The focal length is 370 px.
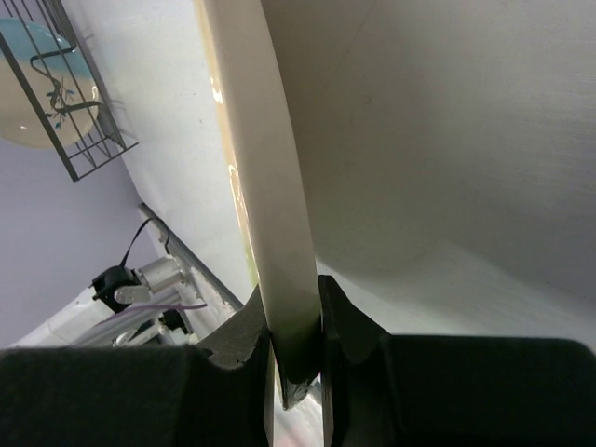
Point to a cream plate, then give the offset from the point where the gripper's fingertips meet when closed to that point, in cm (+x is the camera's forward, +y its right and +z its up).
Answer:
(269, 177), offset (-5.5, -0.6, 3.6)

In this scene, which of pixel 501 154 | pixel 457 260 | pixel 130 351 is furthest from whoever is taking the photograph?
pixel 457 260

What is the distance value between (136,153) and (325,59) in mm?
614

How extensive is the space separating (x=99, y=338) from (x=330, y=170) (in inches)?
41.07

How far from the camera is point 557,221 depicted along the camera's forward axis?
0.357 ft

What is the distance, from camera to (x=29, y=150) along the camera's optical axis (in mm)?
806

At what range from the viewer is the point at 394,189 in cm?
16.0

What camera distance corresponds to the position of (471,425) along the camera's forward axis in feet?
0.099

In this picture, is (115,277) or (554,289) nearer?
(554,289)

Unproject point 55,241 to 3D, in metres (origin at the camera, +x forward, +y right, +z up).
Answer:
(0.902, -0.615, -0.039)

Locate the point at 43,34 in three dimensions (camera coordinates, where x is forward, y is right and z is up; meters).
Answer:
(0.573, -0.410, 0.302)

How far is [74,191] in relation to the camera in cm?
88.5

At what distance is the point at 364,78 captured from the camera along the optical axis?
0.479ft

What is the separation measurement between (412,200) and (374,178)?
2.2cm

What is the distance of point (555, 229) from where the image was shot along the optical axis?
110mm

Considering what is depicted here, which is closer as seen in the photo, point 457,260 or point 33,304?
point 457,260

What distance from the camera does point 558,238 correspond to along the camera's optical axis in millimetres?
111

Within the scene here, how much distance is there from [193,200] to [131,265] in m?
0.674
